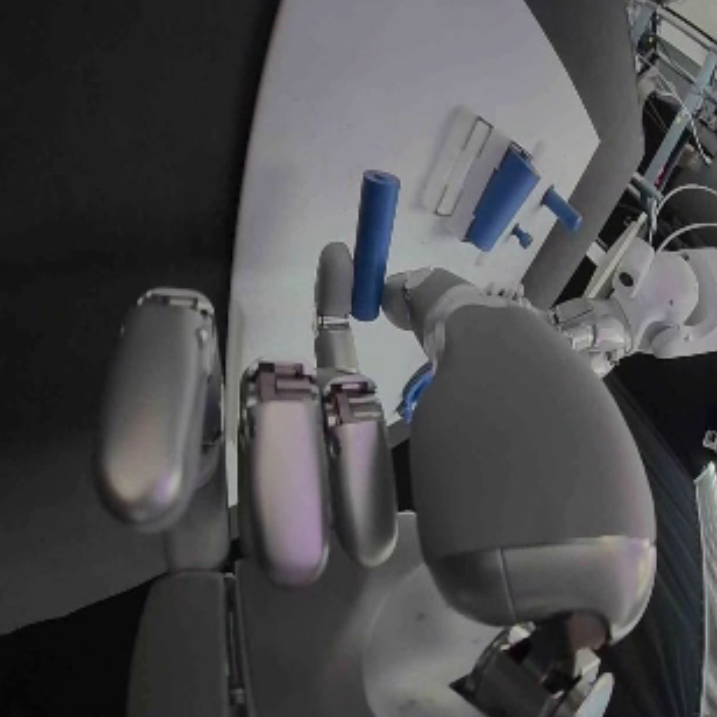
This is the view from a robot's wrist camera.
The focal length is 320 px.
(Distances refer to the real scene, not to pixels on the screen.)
Could you work out the distance between point (501,17) and point (429,98)?
Answer:
62 millimetres.
Could you work out the distance between point (483,122) and point (245,19)?
Answer:
134 millimetres.
Could you work out the distance between point (217,254) and point (459,117)?
Answer:
145 millimetres.
Depth estimate for point (217,254), please.
Answer:
136 millimetres.
Depth to point (459,117), please.
Answer:
154 millimetres.
